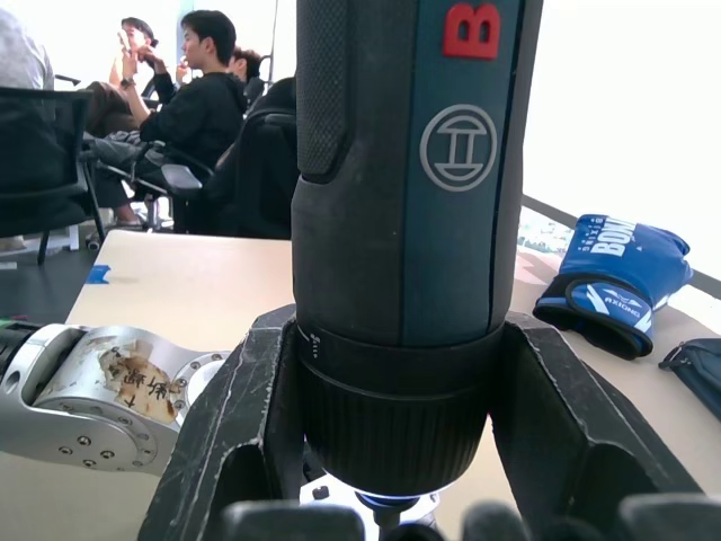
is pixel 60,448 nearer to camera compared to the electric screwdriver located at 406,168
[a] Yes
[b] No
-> [b] No
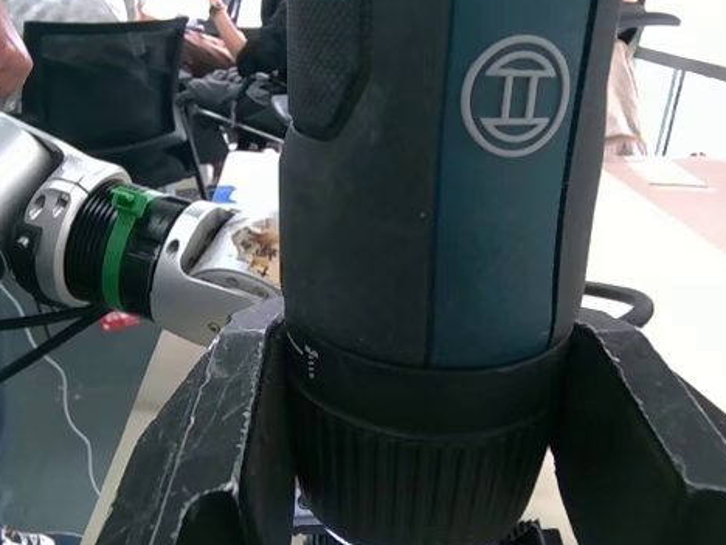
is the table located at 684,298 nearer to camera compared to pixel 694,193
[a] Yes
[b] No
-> [a] Yes
